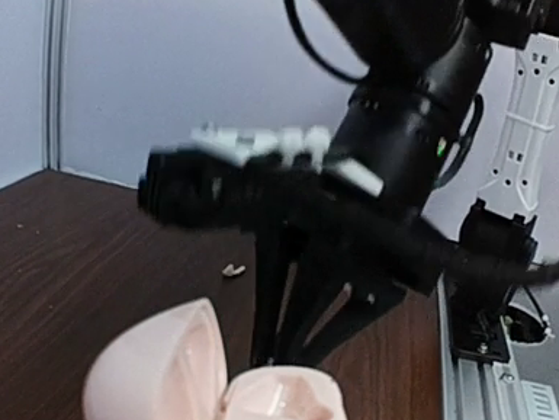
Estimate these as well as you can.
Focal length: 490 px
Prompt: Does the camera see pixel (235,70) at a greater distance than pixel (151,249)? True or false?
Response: true

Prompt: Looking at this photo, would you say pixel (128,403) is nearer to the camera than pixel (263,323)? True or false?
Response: true

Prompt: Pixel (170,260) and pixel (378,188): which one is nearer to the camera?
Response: pixel (378,188)

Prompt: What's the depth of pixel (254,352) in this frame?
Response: 9.3 in

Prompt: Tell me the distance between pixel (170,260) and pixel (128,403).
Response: 21.6 in

